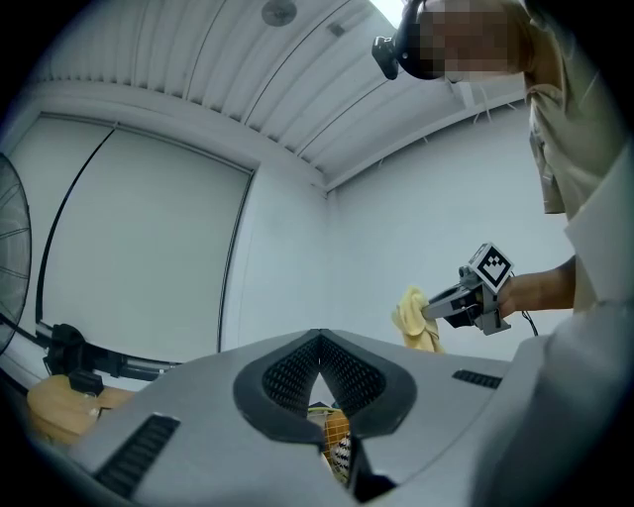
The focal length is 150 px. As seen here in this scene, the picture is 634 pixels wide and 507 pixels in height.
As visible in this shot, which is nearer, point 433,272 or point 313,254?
point 433,272

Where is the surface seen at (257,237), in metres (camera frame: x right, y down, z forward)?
(-0.547, -0.145, 1.286)

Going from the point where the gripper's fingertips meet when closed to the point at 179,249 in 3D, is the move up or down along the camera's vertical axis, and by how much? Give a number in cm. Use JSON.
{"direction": "up", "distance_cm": 8.7}

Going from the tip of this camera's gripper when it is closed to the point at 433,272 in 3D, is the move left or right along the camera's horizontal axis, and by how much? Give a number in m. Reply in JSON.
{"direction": "right", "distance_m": 0.935}

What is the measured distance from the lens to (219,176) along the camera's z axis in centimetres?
130.8

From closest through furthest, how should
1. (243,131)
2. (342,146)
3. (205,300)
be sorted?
(205,300) → (243,131) → (342,146)

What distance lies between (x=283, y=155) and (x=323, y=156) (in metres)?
0.523

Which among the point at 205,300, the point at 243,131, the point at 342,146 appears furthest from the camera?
the point at 342,146

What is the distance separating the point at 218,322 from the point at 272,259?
71.4 cm

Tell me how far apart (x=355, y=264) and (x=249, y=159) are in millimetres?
1659

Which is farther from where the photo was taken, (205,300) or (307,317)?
(307,317)

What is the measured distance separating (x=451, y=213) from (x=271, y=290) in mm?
1718

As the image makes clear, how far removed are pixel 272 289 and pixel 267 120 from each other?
5.972 feet

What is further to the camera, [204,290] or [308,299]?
[308,299]

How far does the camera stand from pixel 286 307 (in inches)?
51.25

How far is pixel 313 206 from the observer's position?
189.8 centimetres

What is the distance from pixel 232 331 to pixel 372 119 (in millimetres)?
2426

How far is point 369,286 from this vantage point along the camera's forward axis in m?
1.394

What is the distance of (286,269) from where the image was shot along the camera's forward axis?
1406 mm

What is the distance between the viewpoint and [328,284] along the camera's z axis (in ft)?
5.629

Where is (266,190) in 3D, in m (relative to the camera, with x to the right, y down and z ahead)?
(-0.539, -0.667, 1.471)

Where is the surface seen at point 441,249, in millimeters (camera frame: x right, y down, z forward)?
(1026, -35, 1032)

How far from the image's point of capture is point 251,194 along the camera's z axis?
133.9 cm

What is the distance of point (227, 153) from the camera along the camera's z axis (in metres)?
1.309

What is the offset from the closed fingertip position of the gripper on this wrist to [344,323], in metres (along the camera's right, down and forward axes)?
(0.267, 0.677, 1.344)

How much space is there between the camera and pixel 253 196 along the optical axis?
1.349 meters

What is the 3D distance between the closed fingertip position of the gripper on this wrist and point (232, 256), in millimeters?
1309
